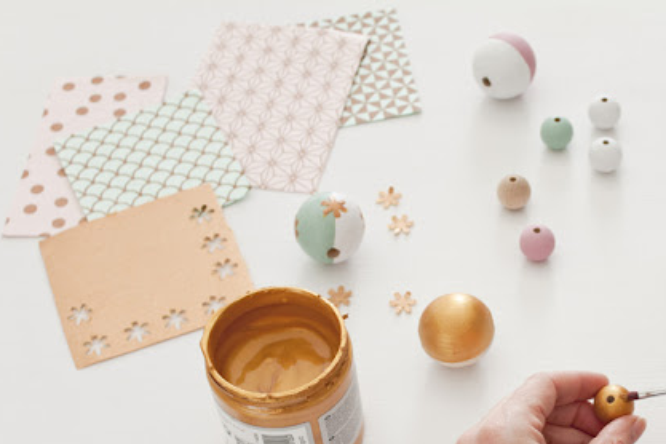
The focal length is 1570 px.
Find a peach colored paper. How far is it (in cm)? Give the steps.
Location: (144, 275)
Endpoints: (59, 312), (233, 237)
Span in pixels = sqrt((233 - 59)^2 + (312 - 237)^2) = 189 px
Physical span: about 10.2 cm
Distance = focal length * physical span / span in pixels = 1570 * 10.2 / 189 = 84.7 cm
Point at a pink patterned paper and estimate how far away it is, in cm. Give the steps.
Location: (280, 98)
Endpoints: (277, 26), (285, 190)
Span in pixels = sqrt((285 - 277)^2 + (190 - 26)^2) = 164 px
Physical span: about 9.8 cm
Distance = focal length * physical span / span in pixels = 1570 * 9.8 / 164 = 93.8 cm
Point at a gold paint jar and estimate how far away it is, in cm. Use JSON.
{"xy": [285, 385], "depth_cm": 74.2}
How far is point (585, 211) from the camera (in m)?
0.871
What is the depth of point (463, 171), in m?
0.895
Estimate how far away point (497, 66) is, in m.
0.906
